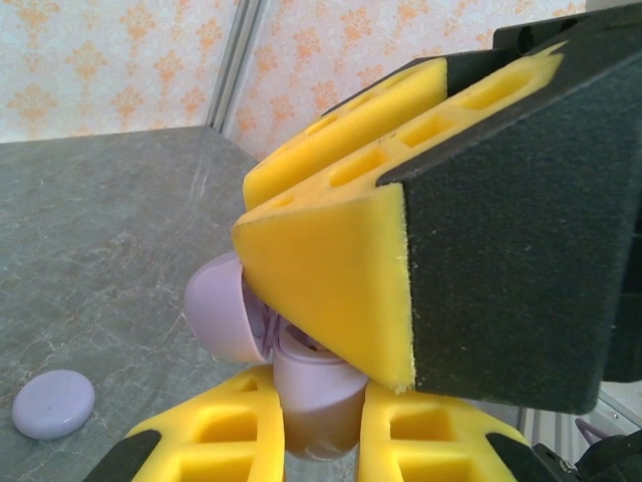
Which sits further from the lens, the lavender charging case seen at (313,374) or the point at (101,257)?
The point at (101,257)
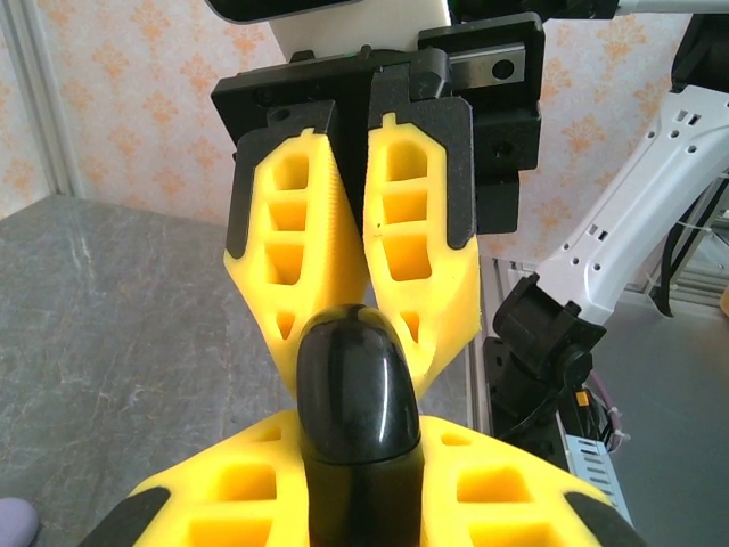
Which sits further from the lens, the point at (547,333) or the point at (369,440)?
The point at (547,333)
